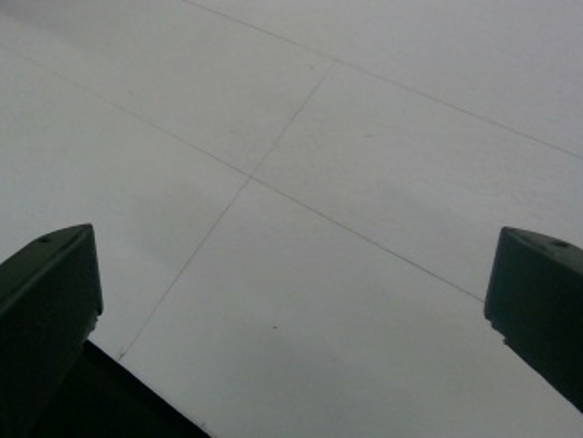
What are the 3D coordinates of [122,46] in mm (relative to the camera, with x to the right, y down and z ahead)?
(-109, -112, 246)

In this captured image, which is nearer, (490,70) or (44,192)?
(44,192)

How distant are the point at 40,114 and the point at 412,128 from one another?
21.6cm

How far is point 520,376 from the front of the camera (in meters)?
0.170

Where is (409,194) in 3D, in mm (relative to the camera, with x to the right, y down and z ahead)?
(58, -12, 203)

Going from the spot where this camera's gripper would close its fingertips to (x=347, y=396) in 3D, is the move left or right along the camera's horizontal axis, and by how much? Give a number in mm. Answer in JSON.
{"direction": "right", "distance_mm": 25}

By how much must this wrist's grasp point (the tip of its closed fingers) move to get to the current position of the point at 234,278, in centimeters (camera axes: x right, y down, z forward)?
(-2.5, 2.0, 7.3)

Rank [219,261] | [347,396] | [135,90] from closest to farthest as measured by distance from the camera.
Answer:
[347,396], [219,261], [135,90]

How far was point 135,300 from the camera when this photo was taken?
0.181 metres

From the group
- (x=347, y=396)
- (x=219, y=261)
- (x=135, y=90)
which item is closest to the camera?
(x=347, y=396)

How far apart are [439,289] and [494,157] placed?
3.04 inches

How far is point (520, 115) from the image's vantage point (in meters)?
0.222

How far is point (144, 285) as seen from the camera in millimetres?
184

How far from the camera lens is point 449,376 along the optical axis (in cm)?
17.0

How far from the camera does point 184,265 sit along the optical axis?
0.188 metres

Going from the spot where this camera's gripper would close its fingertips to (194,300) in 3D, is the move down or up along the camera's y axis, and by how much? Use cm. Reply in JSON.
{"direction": "down", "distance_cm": 2.9}

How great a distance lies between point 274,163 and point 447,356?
121 mm

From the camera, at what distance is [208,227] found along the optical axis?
0.643ft

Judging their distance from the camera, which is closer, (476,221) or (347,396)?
(347,396)

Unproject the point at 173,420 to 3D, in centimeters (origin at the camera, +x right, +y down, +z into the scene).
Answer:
(-5.0, 8.6, 16.3)

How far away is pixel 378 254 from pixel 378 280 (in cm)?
1.2

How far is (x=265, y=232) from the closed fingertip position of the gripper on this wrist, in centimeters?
8.3

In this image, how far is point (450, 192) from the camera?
0.203 metres

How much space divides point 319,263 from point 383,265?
1.16 inches

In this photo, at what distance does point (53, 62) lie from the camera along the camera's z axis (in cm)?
24.1

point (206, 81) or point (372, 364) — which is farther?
point (206, 81)

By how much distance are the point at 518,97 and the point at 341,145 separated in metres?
0.100
